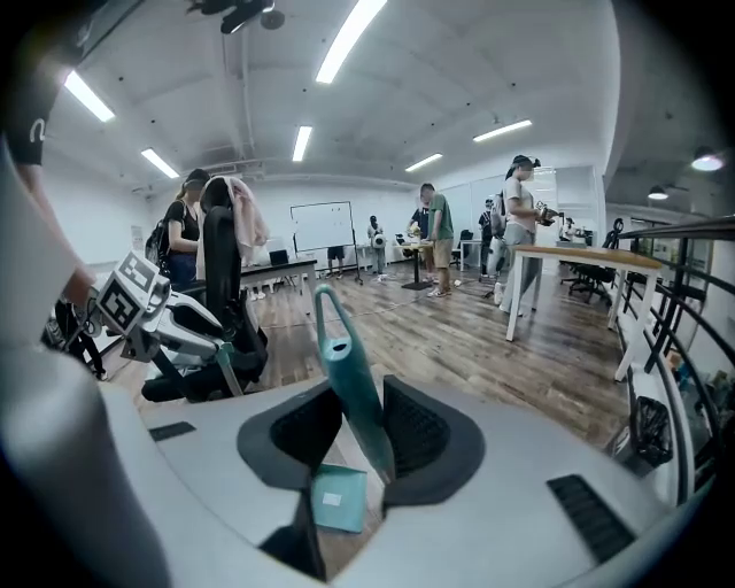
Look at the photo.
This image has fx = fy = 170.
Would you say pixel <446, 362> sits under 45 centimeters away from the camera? nope
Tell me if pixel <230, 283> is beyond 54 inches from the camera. nope
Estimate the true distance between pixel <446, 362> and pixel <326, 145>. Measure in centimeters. 537.3 centimeters
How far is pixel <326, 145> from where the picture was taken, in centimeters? 373.1 centimeters
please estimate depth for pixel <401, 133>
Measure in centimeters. 351.8 centimeters
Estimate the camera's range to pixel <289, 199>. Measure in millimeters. 4173 millimeters
